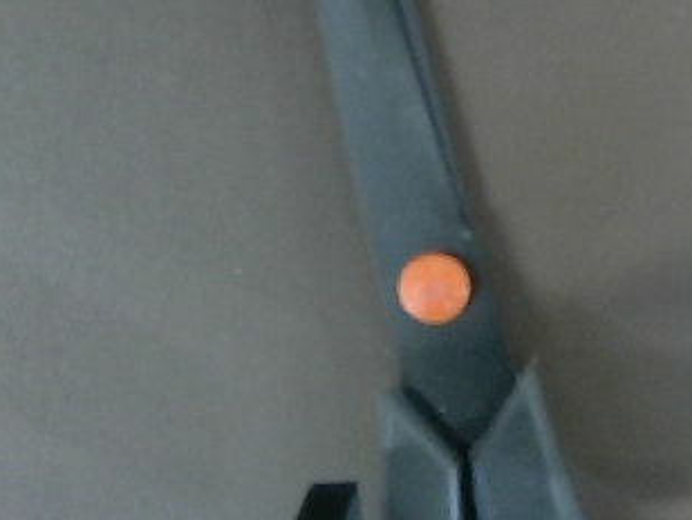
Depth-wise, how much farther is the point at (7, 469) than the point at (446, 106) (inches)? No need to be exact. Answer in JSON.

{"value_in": 1}

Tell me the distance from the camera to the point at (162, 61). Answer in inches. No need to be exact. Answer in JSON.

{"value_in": 6}

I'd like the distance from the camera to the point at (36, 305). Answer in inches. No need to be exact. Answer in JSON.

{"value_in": 7}

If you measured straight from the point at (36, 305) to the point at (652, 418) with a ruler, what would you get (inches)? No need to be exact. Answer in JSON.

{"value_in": 4}

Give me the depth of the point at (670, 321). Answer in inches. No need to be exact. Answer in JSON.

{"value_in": 6}

